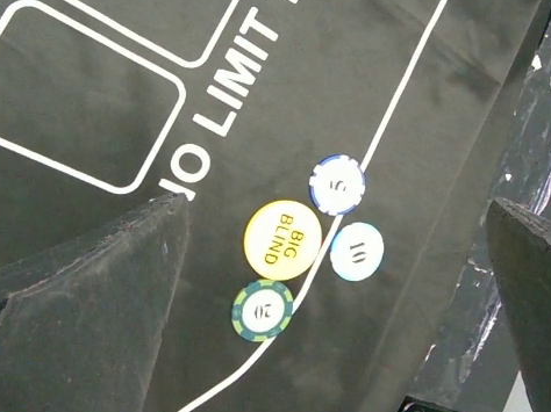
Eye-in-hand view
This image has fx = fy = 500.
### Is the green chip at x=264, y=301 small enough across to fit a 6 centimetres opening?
yes

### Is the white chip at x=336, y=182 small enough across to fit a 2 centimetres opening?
no

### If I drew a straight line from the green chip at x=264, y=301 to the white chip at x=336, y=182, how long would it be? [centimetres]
8.8

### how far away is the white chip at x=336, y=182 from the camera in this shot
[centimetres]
33.3

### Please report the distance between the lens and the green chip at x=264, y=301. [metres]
0.315

